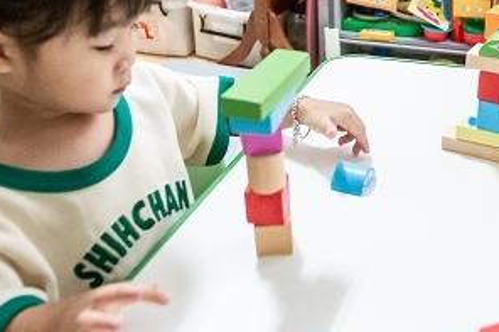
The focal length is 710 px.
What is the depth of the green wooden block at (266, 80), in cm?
52.8
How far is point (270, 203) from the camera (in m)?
0.543
